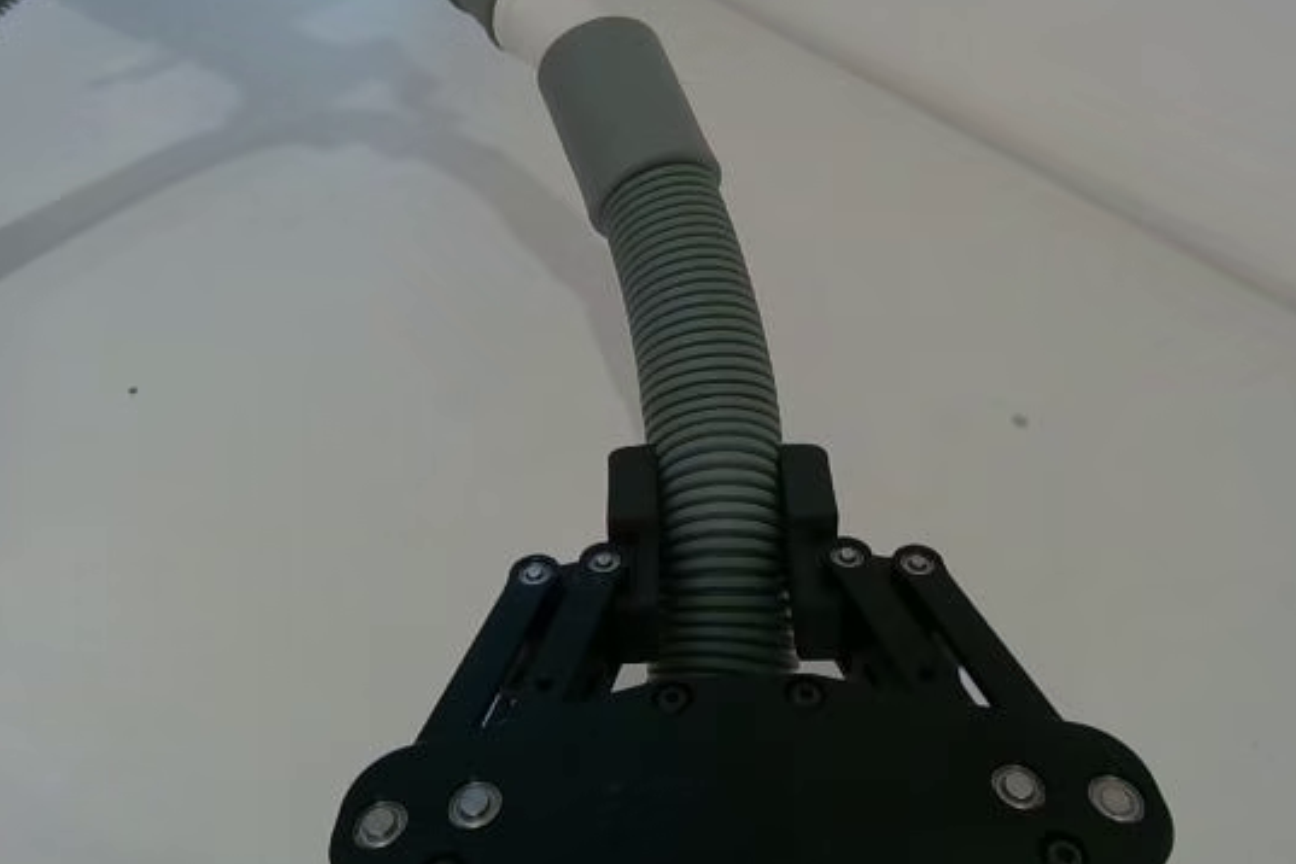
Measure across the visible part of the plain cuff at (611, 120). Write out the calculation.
True size ≈ 2.7 cm
Edge pixels: (562, 144), (680, 88)
Size in pixels = √((680 - 562)² + (144 - 88)²) = 131 px
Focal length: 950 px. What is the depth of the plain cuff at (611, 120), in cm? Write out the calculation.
Distance from the camera = focal length × true size / size in pixels = 950 × 2.7 / 131 = 19.6 cm
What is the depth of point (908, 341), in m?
0.363
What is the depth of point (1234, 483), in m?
0.319
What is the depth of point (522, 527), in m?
0.284
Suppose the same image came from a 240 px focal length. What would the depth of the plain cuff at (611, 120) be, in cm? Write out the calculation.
Distance from the camera = focal length × true size / size in pixels = 240 × 2.7 / 131 = 4.9 cm
